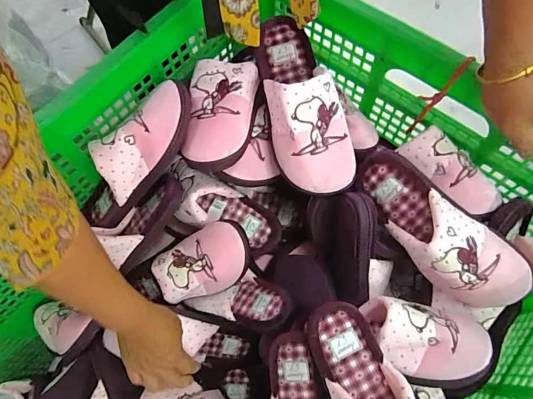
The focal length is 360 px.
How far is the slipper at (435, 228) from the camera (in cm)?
45.6
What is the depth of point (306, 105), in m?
0.425
